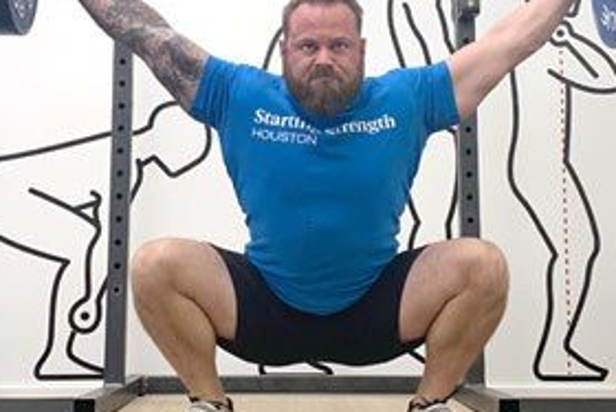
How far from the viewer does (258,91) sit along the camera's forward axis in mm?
2018

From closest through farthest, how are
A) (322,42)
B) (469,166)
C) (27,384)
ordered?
(322,42) → (469,166) → (27,384)

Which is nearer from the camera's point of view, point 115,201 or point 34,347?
point 115,201

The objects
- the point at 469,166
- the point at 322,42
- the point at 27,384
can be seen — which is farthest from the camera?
the point at 27,384

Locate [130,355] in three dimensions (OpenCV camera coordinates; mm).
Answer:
(-616, 519, 3733)

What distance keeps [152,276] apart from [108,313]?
102 centimetres

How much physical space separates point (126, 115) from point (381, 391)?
42.3 inches

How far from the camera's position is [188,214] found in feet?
12.2

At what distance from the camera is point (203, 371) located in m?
1.98

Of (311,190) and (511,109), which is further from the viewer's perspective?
(511,109)

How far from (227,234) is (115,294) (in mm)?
897

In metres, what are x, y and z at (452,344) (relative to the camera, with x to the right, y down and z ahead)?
(0.27, 0.26, 1.98)

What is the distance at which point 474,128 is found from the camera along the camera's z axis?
288cm

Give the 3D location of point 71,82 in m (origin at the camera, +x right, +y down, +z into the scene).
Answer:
(-0.84, -0.44, 3.76)

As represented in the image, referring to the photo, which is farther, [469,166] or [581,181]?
[581,181]

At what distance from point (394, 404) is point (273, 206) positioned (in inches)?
42.1

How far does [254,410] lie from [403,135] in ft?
3.26

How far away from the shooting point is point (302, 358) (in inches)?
82.2

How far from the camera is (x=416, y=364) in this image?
3744 millimetres

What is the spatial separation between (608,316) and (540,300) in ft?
0.81

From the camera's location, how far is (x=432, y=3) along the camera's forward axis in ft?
12.4

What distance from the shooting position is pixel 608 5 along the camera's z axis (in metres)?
2.37

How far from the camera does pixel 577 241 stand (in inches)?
147
